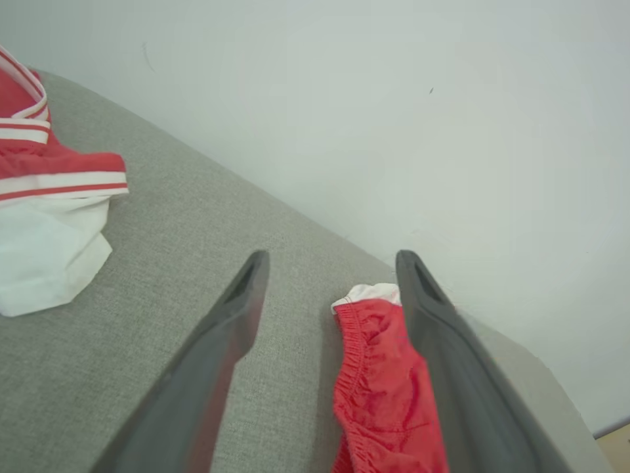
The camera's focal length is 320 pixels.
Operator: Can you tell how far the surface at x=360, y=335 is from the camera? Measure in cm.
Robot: The surface at x=360, y=335 sits 26.5 centimeters from the camera.
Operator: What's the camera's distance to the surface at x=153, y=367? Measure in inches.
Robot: In camera coordinates, the surface at x=153, y=367 has a depth of 7.5 inches.
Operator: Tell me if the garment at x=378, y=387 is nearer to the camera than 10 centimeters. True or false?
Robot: False
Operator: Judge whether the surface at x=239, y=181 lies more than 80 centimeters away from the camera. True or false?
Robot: False
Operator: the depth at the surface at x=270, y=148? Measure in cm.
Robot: Along the camera's viewing axis, the surface at x=270, y=148 is 56.3 centimeters out.
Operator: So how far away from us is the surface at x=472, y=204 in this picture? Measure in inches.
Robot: The range from the camera to the surface at x=472, y=204 is 24.6 inches.
